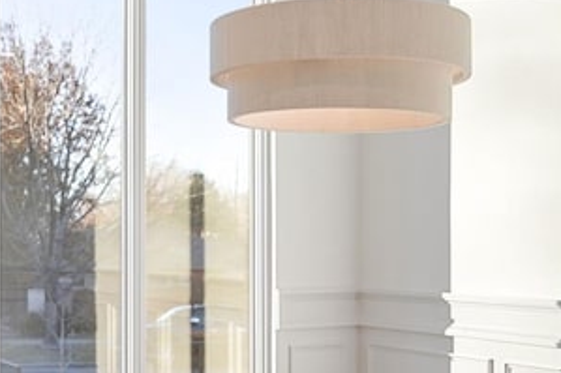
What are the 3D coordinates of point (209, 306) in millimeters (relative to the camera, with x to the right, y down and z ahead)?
(-360, 607, 4955)

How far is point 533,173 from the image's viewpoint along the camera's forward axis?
170 inches

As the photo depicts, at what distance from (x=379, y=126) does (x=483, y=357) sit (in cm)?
185

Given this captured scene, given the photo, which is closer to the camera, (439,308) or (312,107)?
(312,107)

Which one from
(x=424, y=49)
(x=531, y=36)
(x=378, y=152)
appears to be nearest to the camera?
(x=424, y=49)

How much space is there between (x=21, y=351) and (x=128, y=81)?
1.37 m

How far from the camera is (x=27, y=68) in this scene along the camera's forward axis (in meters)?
4.51

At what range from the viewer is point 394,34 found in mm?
2466

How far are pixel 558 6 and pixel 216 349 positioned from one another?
2.28 m

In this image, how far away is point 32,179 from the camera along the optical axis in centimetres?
450

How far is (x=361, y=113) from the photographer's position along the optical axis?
2985mm

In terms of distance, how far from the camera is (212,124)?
5.01 m

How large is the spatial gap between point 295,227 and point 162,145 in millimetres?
821

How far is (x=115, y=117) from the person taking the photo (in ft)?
15.5

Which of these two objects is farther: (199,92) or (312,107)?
(199,92)

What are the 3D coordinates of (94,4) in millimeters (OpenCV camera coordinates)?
(-879, -857, 4701)

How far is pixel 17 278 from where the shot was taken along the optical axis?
4416mm

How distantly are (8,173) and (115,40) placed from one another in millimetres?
838

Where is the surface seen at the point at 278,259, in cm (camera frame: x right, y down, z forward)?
(-1, 38, 506)

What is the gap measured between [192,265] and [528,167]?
1681 mm

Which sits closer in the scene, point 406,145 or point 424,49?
point 424,49

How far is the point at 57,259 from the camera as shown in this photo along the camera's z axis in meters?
4.53

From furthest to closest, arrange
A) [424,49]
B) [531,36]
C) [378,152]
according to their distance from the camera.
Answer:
1. [378,152]
2. [531,36]
3. [424,49]
